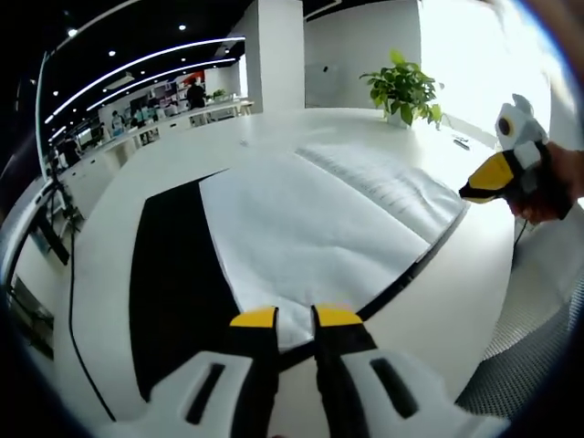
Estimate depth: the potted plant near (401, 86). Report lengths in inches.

22.7 in.

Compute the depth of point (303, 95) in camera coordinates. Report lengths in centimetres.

258.8 cm.

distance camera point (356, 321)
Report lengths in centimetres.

8.3 cm.

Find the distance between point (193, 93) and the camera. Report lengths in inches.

124.1 in.

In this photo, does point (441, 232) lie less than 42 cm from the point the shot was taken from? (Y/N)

Y.

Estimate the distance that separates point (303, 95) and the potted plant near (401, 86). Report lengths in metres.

2.465 m.

